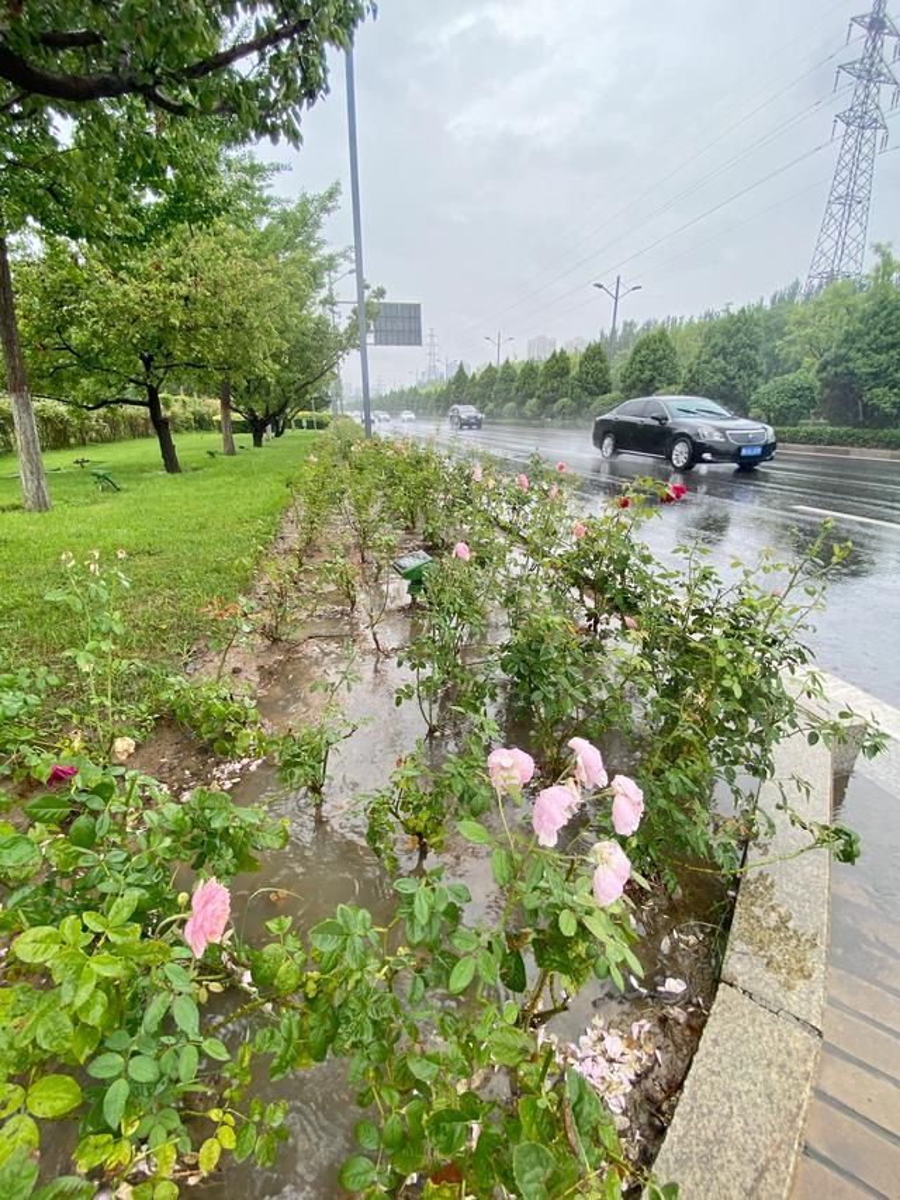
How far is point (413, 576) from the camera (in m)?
3.055
